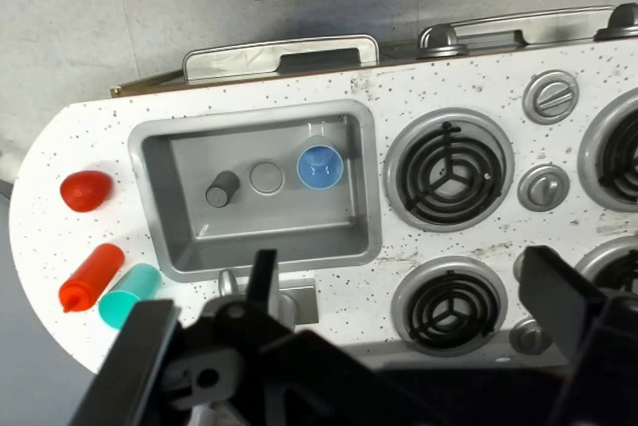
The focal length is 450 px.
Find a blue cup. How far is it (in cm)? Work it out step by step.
Pixel: (319, 166)
Opposite edges: (297, 167), (343, 167)
Apparent size = 343 − 297 = 46 px
True size ≈ 4.8 cm
Depth = focal length × true size / apparent size = 450 × 4.8 / 46 = 47.0 cm
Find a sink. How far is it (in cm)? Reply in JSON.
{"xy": [258, 216], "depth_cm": 55.3}
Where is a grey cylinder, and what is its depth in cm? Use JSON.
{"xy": [223, 189], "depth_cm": 48.2}
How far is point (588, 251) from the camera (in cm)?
49.7
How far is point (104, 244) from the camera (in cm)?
50.9
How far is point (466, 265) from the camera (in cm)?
49.6
